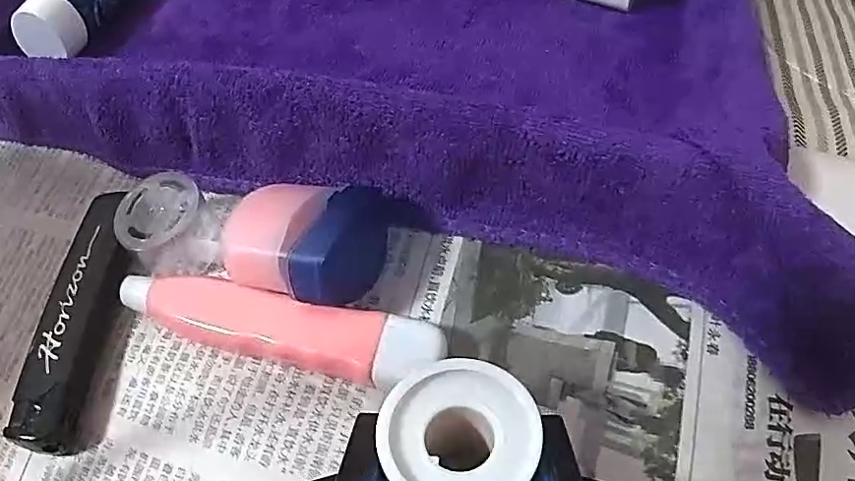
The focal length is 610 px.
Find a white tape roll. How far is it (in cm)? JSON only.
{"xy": [459, 433], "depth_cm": 10.5}
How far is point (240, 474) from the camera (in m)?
0.126
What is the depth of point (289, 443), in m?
0.130
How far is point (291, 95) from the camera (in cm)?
13.6
